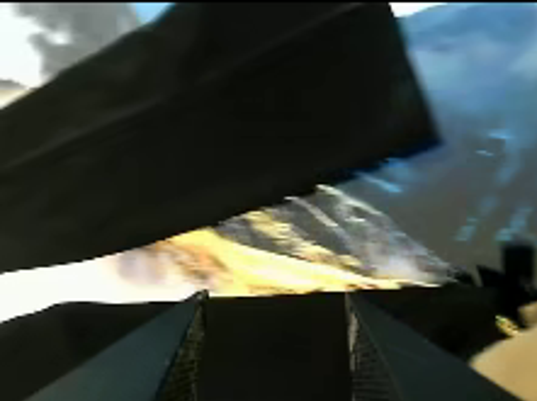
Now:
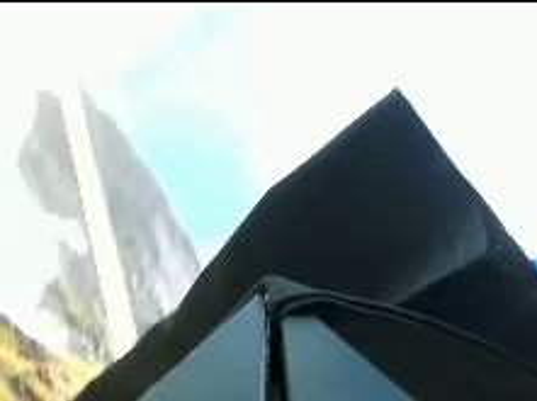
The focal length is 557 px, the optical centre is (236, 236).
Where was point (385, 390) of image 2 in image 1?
on the gripper
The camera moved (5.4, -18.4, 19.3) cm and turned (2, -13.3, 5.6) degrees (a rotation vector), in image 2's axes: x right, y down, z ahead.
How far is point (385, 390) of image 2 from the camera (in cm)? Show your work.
Same point in image 1: it moves with the camera, so can't triangulate
Estimated depth ≈ 11.0 cm
